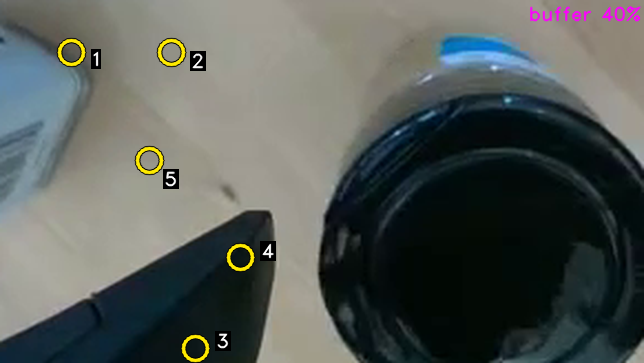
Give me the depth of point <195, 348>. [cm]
8.1 centimeters

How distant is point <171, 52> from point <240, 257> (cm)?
11.5 centimeters

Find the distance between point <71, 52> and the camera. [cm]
19.8 centimeters

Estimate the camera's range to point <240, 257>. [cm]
9.2 centimeters

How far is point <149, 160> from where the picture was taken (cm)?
20.4 centimeters

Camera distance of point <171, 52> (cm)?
19.4 centimeters

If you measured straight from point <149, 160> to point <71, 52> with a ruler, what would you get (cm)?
3.5 centimeters

